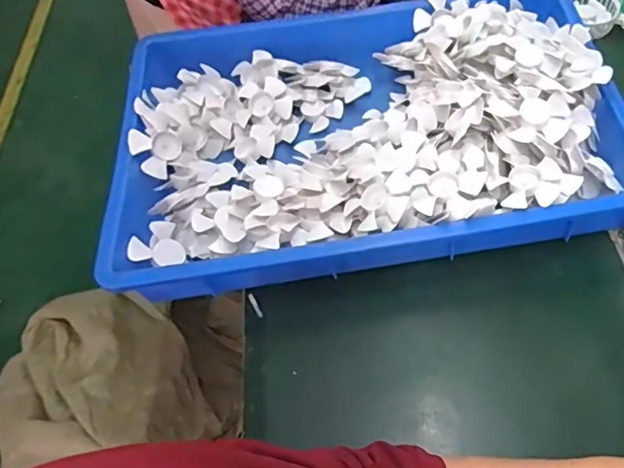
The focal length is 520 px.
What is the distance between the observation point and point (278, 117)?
0.672m

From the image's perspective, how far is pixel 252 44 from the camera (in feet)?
2.412

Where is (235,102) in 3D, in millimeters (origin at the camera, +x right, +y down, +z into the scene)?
(-87, -162, 693)

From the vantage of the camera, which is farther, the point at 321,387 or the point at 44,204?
the point at 44,204

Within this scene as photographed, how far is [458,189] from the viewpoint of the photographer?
0.509 metres

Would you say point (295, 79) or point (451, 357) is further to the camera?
point (295, 79)

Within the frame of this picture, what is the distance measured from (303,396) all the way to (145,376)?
0.659m

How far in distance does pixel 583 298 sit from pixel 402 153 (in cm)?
24.4

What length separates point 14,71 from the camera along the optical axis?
2102 mm

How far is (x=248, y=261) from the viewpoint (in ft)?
1.695

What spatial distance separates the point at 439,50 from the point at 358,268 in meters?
0.295

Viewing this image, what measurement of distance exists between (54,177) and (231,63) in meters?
1.167

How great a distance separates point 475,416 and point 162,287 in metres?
0.324

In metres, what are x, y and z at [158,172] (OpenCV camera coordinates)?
(-0.167, -0.068, 0.649)

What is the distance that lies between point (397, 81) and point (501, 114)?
0.215 meters

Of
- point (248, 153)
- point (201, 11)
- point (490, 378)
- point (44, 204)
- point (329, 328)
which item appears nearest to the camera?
point (490, 378)

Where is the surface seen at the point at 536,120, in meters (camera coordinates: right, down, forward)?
(0.223, -0.114, 0.492)

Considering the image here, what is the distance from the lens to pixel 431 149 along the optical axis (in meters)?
0.549

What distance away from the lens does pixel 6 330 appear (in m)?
1.528

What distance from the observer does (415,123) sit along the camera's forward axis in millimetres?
580

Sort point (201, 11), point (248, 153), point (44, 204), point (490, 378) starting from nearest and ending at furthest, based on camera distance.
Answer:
1. point (490, 378)
2. point (248, 153)
3. point (201, 11)
4. point (44, 204)

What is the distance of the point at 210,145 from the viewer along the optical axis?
0.679 m
